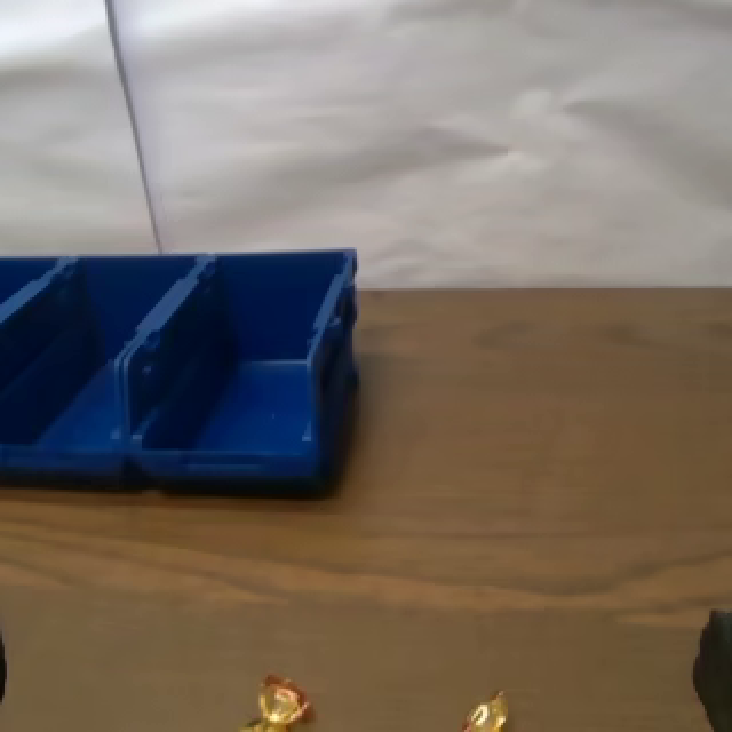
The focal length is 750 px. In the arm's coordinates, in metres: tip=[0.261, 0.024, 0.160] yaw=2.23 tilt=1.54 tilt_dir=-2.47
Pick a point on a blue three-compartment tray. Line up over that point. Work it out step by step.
Blue three-compartment tray: pixel (145, 367)
Spot straight below the gripper: below the picture
Gap right in the picture ≈ -0.122 m
Gap up in the picture ≈ 0.259 m
Picture right, in the arm's axes = (cos(yaw), sin(yaw)) = (cos(2.23), sin(2.23)) = (-0.612, 0.790)
Picture up, in the arm's axes = (-sin(yaw), cos(yaw)) = (-0.790, -0.612)
Move = gap right × picture right + gap up × picture up = -0.122 × (-0.612, 0.790) + 0.259 × (-0.790, -0.612) = (-0.130, -0.255) m
Target = tip + move = (0.261, 0.024) + (-0.130, -0.255) = (0.131, -0.231) m
Distance to move = √((-0.130)² + (-0.255)²) = 0.286 m
Lined up already (within 0.02 m)? 0.286 ≥ 0.02, so no
